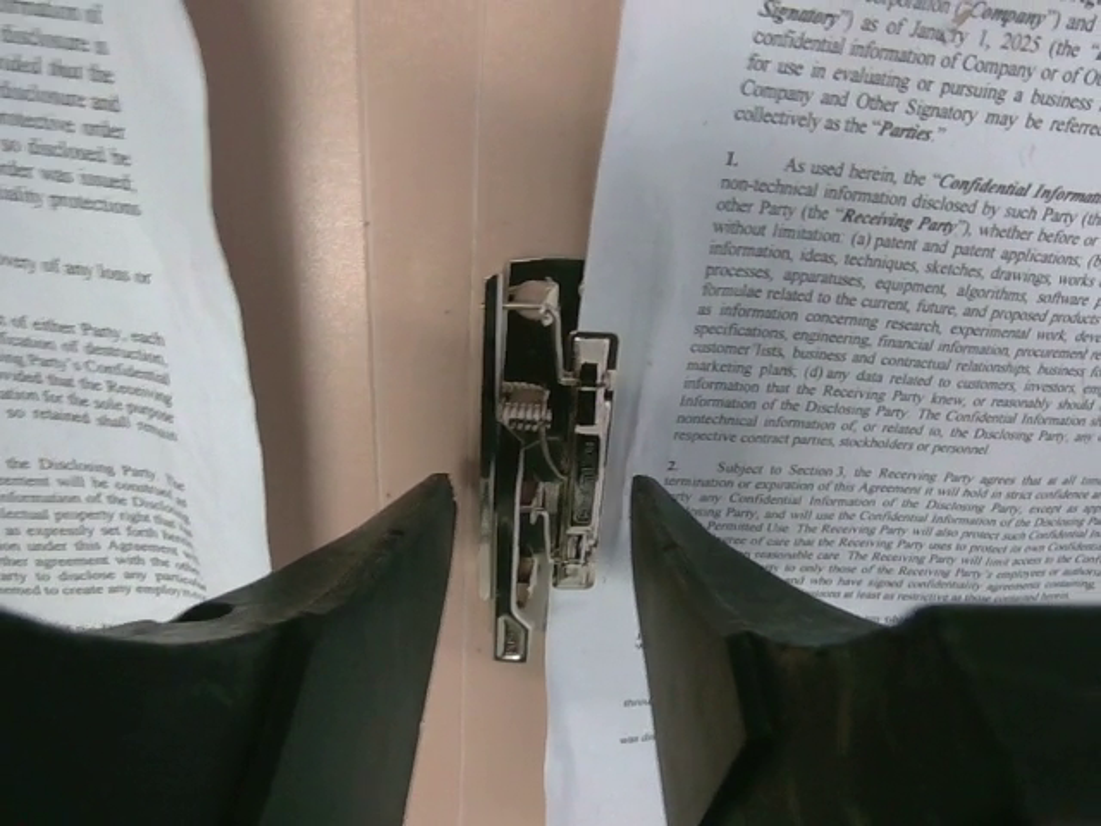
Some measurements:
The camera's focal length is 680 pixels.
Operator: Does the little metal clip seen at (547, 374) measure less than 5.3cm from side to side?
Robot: yes
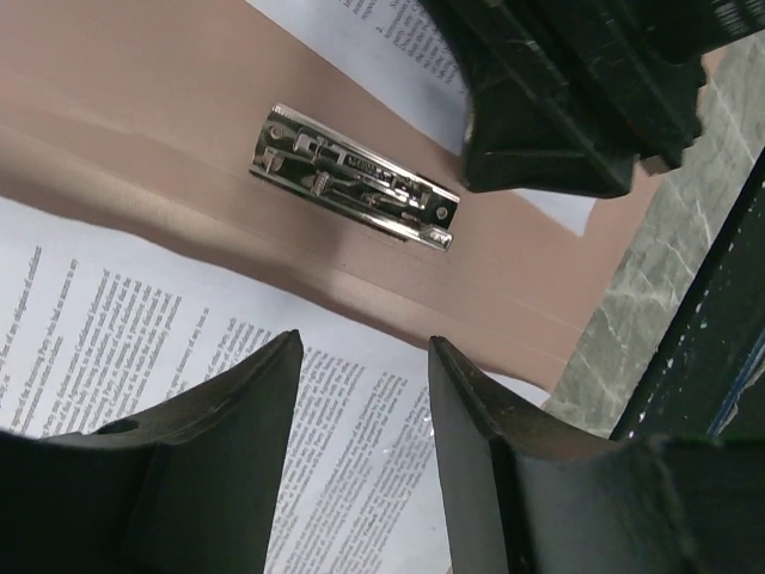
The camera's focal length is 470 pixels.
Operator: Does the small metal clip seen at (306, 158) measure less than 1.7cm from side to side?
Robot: no
